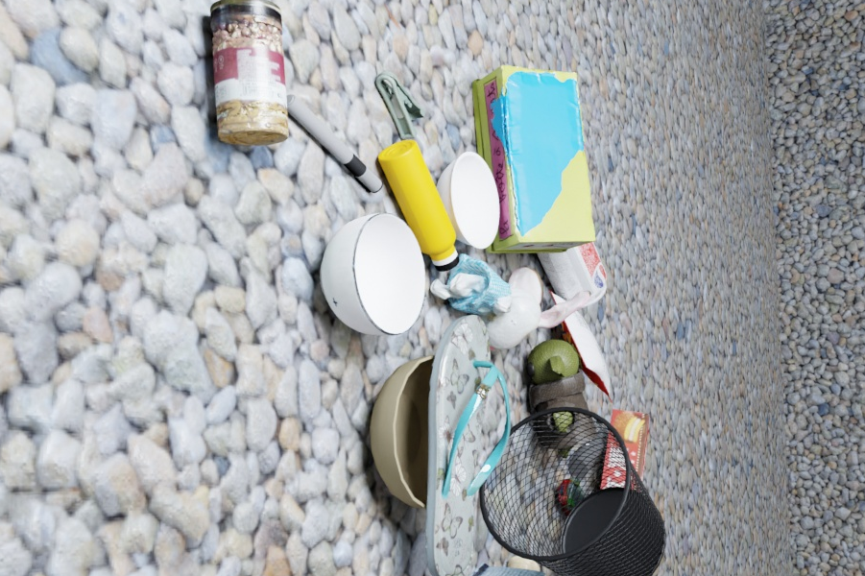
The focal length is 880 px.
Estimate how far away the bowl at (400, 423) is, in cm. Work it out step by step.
Opposite edges: (420, 357), (413, 507)
Real size: about 15.0 cm
Size in the image = sqrt((420 - 413)^2 + (507 - 357)^2) = 150 px
Distance = focal length * real size / size in the image = 880 * 15.0 / 150 = 88.0 cm
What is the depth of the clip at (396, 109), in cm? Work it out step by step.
Opposite edges: (383, 72), (413, 138)
Real size: about 7.6 cm
Size in the image = sqrt((413 - 383)^2 + (138 - 72)^2) = 72 px
Distance = focal length * real size / size in the image = 880 * 7.6 / 72 = 92.9 cm
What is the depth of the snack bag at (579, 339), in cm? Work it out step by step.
Opposite edges: (603, 284), (608, 397)
Real size: about 15.8 cm
Size in the image = sqrt((608 - 603)^2 + (397 - 284)^2) = 113 px
Distance = focal length * real size / size in the image = 880 * 15.8 / 113 = 123.0 cm
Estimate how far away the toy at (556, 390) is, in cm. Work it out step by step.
Opposite edges: (551, 338), (560, 433)
Real size: about 12.5 cm
Size in the image = sqrt((560 - 551)^2 + (433 - 338)^2) = 95 px
Distance = focal length * real size / size in the image = 880 * 12.5 / 95 = 115.8 cm
